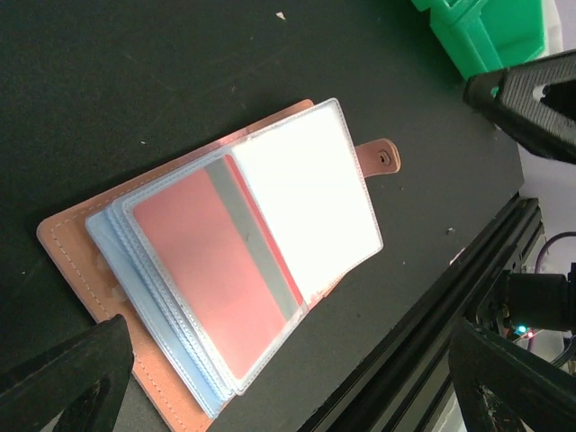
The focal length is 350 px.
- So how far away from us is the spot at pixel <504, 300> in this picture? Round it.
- 40 cm
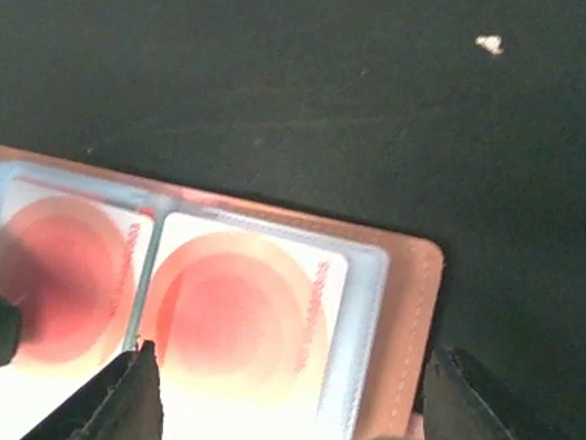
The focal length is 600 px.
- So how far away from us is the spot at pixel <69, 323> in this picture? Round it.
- 17 cm
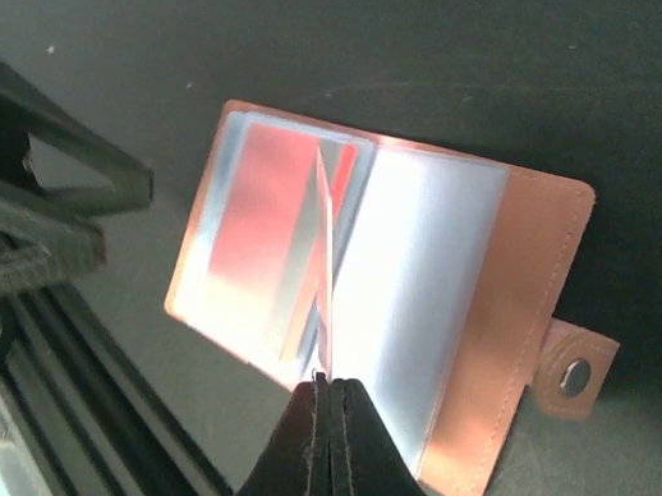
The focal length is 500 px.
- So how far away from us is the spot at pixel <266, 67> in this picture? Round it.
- 22 cm
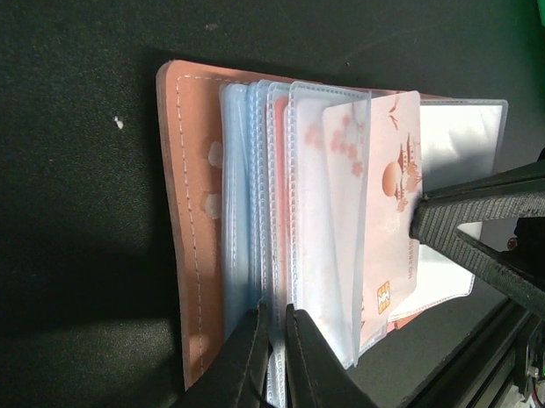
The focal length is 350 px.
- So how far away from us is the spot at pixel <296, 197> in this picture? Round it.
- 9 cm
